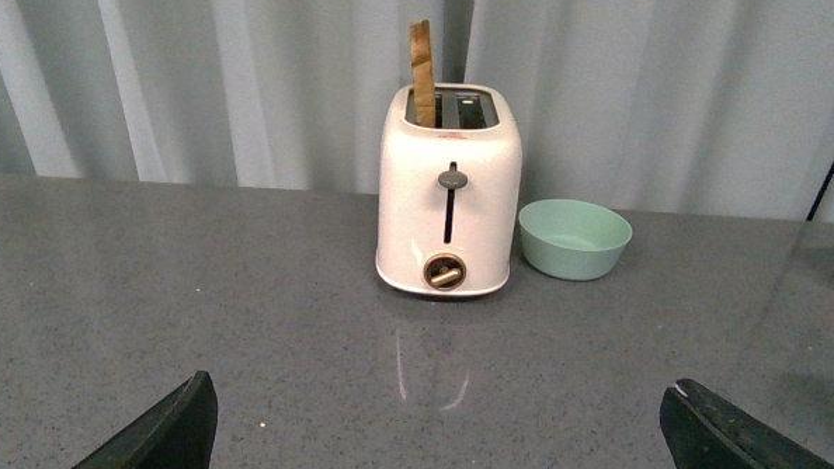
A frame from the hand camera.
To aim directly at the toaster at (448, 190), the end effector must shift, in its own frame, down.
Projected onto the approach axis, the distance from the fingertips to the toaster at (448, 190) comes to 38 centimetres.
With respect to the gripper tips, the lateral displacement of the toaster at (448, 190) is 5 centimetres right.
